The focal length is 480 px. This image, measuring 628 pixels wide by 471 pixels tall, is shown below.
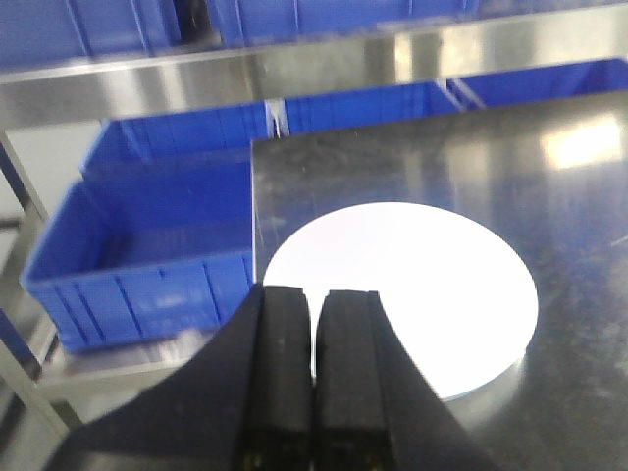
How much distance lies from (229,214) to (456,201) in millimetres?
771

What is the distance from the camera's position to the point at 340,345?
0.093 metres

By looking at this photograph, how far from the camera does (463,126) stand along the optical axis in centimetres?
55.6

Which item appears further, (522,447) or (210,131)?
(210,131)

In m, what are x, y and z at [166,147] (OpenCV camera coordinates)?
(-0.370, -0.180, 1.328)

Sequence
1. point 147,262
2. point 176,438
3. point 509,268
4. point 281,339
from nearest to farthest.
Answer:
point 176,438 → point 281,339 → point 509,268 → point 147,262

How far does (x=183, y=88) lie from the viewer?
0.538 metres

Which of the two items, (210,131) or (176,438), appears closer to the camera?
(176,438)

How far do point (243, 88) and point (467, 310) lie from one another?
34.2 centimetres

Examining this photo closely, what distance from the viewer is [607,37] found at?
1.808 feet

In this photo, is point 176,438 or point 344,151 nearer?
point 176,438

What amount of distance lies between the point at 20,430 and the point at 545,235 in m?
1.219

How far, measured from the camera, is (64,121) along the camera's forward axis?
54.2 cm

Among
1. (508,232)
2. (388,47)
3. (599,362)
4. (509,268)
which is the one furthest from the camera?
(388,47)

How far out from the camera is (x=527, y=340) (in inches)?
11.51

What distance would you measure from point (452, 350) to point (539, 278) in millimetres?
98

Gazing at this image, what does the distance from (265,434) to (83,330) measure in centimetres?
86.6

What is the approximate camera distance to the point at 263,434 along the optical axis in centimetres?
7.5

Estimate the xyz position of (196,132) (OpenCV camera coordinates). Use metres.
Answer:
(-0.283, -0.217, 1.310)

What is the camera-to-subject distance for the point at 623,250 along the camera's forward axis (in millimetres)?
373

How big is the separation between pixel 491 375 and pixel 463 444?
233 mm

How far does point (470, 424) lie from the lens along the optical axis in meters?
0.279

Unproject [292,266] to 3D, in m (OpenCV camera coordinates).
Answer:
(-0.007, 0.041, 0.378)
